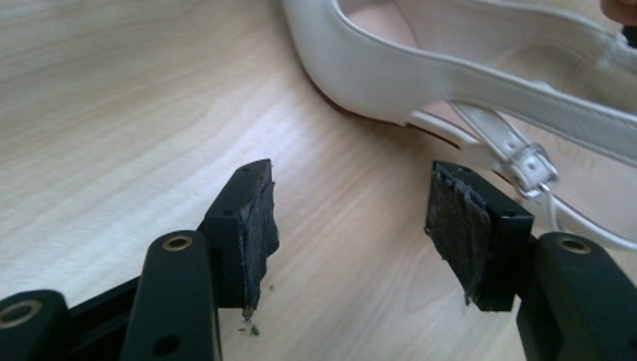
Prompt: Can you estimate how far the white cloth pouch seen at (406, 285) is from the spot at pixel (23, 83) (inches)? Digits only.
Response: Not in view

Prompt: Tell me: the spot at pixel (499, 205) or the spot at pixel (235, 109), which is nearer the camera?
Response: spot at pixel (499, 205)

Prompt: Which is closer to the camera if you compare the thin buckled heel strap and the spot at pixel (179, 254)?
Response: spot at pixel (179, 254)

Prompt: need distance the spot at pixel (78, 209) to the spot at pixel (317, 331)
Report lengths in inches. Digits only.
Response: 4.1

